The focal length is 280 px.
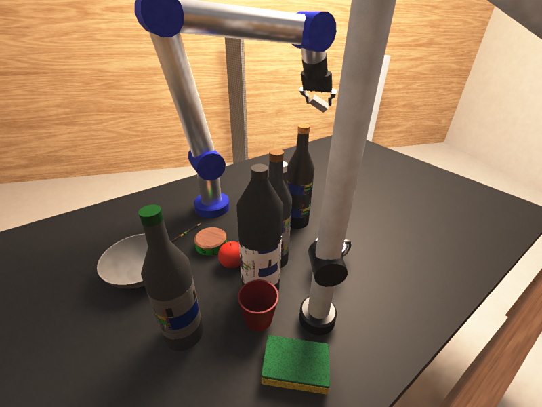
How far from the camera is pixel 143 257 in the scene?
0.73m

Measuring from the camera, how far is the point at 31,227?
83.2 cm

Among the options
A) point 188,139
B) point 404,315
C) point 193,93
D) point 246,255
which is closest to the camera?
point 246,255

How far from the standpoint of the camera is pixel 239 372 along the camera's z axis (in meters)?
0.50

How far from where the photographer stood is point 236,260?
0.68 meters

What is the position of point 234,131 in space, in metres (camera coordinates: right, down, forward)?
(-0.363, -0.715, 2.817)

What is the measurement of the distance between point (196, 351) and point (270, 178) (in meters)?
0.37

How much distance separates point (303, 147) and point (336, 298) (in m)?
0.37

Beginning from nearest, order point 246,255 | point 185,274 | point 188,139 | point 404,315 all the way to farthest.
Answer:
1. point 185,274
2. point 246,255
3. point 404,315
4. point 188,139

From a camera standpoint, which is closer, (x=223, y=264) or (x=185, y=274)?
(x=185, y=274)

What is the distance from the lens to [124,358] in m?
0.52

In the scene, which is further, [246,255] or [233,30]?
[233,30]

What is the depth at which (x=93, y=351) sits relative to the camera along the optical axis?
0.53 metres

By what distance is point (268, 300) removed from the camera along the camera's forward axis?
23.34 inches

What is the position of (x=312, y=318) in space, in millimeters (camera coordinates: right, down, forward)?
(82, 227, 557)

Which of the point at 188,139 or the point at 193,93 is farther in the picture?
the point at 188,139

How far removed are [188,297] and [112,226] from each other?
501 mm

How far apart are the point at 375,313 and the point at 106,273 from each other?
613mm

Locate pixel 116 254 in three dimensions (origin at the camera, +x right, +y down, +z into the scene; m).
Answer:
(-0.384, 0.128, 0.702)

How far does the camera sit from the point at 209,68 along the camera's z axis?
2.65m

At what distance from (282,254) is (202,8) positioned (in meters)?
0.57

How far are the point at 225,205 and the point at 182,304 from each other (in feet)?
1.45

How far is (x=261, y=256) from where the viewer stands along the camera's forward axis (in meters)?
0.55
